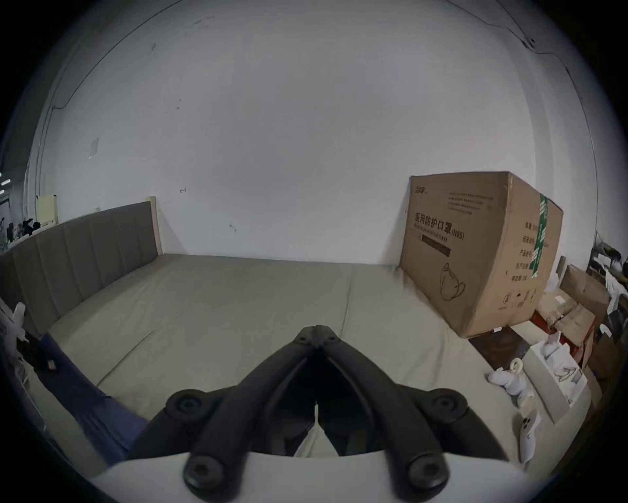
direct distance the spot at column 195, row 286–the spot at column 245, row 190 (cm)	52.9
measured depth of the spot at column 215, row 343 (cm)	39.0
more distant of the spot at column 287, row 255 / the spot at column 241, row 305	spot at column 287, row 255
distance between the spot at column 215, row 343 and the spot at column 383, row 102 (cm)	121.3
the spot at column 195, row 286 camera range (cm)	64.0
